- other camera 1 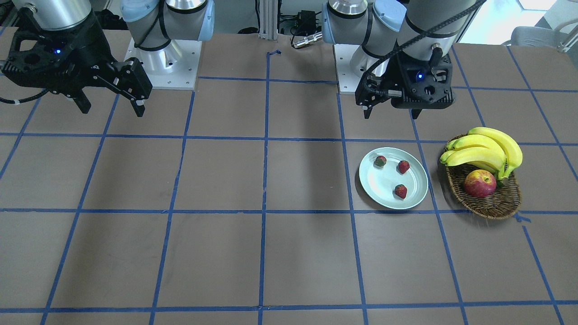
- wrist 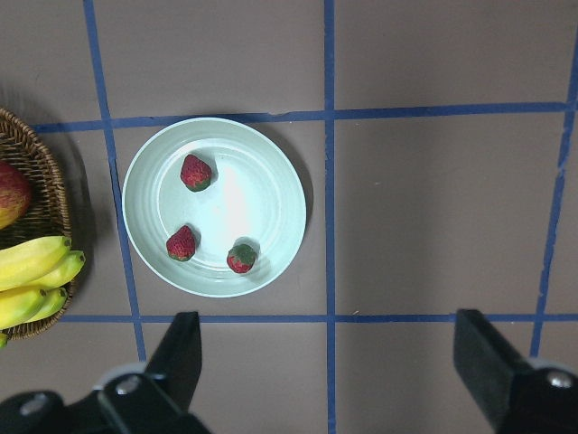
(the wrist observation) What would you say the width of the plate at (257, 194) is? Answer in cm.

20 centimeters

